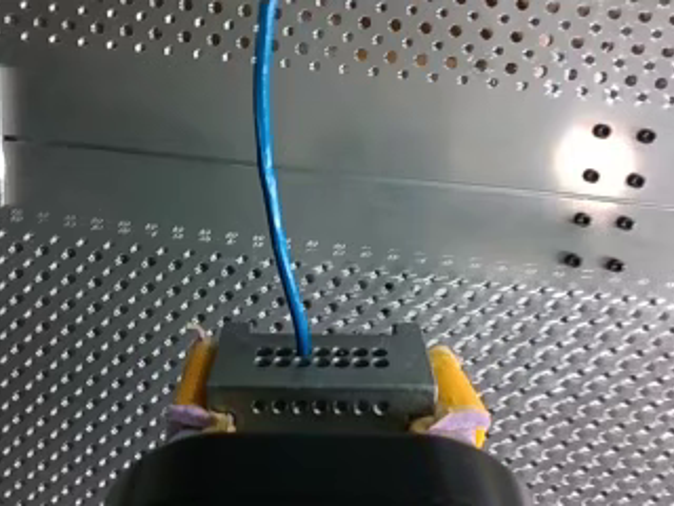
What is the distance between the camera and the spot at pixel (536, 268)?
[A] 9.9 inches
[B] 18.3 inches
B

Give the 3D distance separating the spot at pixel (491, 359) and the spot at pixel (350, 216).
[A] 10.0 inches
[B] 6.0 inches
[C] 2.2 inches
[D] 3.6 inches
B

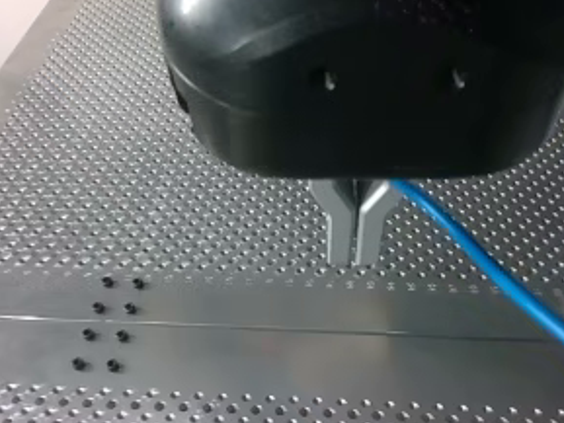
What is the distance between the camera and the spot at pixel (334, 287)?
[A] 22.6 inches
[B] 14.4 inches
A

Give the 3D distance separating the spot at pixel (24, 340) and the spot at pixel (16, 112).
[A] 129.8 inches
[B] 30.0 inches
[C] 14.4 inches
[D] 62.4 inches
C

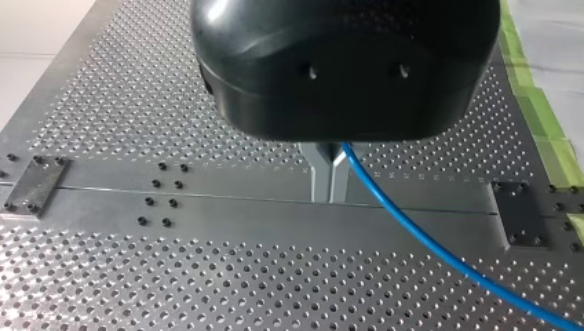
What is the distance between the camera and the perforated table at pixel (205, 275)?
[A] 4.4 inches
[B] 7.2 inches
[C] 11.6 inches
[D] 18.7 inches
D

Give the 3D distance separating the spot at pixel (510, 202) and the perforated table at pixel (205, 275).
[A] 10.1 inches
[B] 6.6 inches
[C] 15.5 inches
C

